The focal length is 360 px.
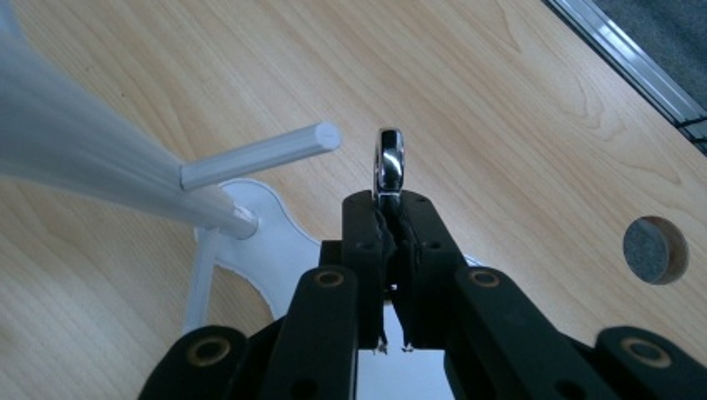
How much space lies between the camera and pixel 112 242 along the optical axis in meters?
0.233

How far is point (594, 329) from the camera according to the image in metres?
0.245

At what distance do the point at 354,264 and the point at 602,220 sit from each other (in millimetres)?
251

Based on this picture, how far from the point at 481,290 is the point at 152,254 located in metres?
0.227

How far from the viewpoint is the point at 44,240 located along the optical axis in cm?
23.0

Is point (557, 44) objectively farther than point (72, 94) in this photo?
Yes

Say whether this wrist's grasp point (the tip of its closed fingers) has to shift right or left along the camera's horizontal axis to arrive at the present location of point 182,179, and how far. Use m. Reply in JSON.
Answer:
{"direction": "left", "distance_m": 0.060}

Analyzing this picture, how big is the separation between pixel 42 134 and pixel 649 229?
335mm

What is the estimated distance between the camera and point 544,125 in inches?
10.38

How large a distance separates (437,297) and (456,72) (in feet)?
0.743

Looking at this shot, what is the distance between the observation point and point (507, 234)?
25.1 centimetres

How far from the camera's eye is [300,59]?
259 millimetres

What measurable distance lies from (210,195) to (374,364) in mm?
151

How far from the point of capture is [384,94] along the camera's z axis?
0.260 meters

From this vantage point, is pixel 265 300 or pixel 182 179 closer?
pixel 182 179

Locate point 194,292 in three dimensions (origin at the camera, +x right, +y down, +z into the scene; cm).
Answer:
(-5.7, 3.4, 13.0)

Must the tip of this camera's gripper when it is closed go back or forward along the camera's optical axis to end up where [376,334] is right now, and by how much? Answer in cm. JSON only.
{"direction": "back", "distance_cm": 3.5}

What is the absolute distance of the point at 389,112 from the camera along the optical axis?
0.258 m

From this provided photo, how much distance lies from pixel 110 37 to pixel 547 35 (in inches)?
12.57

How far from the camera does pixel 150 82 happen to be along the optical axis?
0.250 metres

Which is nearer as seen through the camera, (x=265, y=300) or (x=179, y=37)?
(x=265, y=300)

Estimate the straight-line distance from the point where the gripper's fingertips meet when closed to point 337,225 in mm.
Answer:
133

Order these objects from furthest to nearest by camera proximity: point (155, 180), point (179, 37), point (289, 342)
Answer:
1. point (179, 37)
2. point (155, 180)
3. point (289, 342)

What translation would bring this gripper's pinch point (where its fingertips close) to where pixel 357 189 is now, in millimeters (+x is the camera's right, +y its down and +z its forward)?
(-6, -14, 136)

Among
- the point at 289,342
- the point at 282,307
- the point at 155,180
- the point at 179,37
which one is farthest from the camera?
the point at 179,37

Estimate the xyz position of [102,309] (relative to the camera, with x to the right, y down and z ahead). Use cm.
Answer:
(-15.8, 6.9, 22.6)

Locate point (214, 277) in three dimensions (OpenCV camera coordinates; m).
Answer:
(-0.090, 0.050, 0.234)
